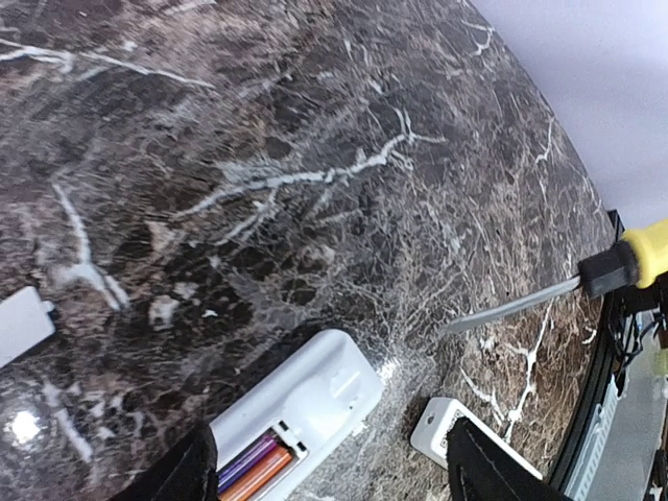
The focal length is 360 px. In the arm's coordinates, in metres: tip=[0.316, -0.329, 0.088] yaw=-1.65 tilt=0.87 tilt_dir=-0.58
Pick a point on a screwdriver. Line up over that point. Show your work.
Screwdriver: pixel (637, 260)
Going straight down, the gripper lands at: (266, 416)
Gap right in the picture: about 0.067 m
Gap up in the picture: about 0.043 m
Picture right, in the arm's axes = (cos(yaw), sin(yaw)) = (cos(-1.65), sin(-1.65)) = (-0.079, -0.997)
Picture up, in the arm's axes = (-sin(yaw), cos(yaw)) = (0.997, -0.079)
Move = gap right * picture right + gap up * picture up = 0.067 * (-0.079, -0.997) + 0.043 * (0.997, -0.079) = (0.038, -0.070) m
New position = tip + move = (0.316, -0.329) + (0.038, -0.070) = (0.354, -0.399) m
Distance to move = sqrt(0.038^2 + (-0.070)^2) = 0.080 m
Already lined up (within 0.02 m)? 0.080 >= 0.02, so no
